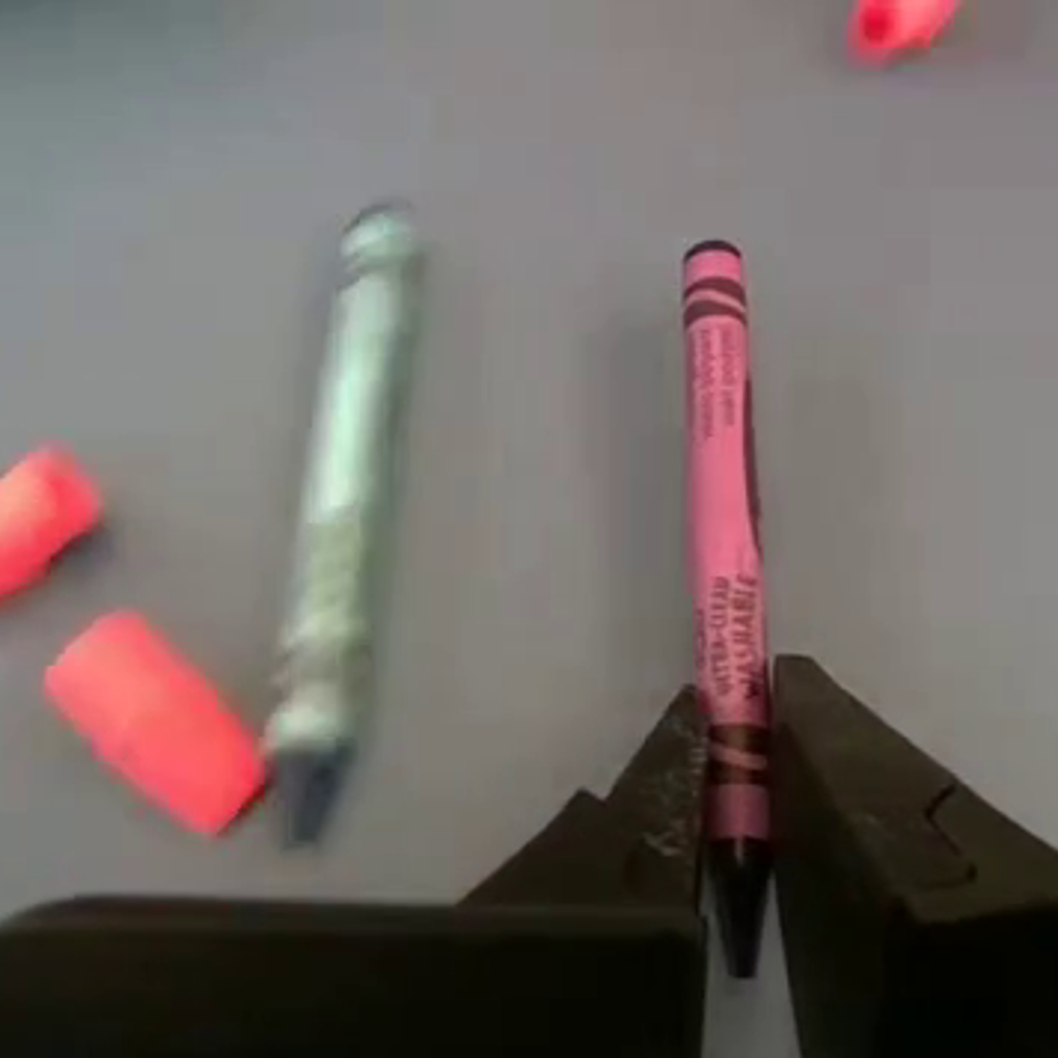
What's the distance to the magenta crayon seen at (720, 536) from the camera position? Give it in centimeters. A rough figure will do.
Depth: 11 cm.

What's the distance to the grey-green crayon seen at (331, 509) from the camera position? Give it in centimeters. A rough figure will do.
Depth: 13 cm.

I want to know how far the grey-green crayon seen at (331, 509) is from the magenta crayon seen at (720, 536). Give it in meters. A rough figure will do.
Around 0.05 m.

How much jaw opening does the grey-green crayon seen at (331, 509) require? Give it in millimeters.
Looks like 12 mm.

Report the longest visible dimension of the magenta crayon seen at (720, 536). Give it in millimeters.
I'd say 91 mm.

